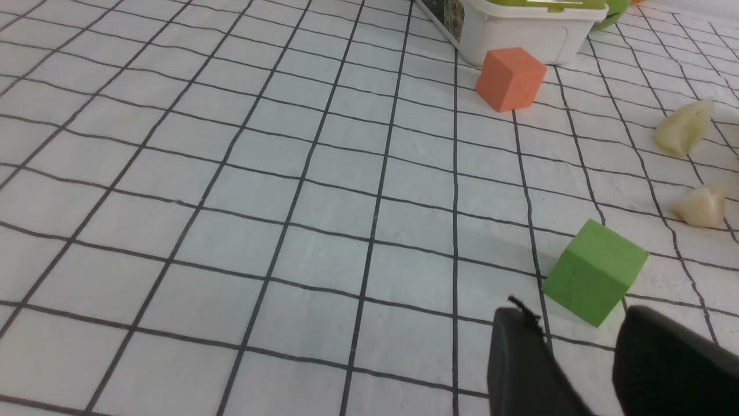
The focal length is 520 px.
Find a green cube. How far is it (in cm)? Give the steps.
Position in the image: (595, 277)
Edges: (569, 310), (619, 235)
Apparent size = √((619 - 569)² + (310 - 235)²) = 90 px
Real size ≈ 4.7 cm
Distance = focal length × real size / apparent size = 520 × 4.7 / 90 = 27.2 cm
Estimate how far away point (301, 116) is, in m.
0.382
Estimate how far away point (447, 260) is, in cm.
29.6
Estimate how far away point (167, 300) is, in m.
0.248
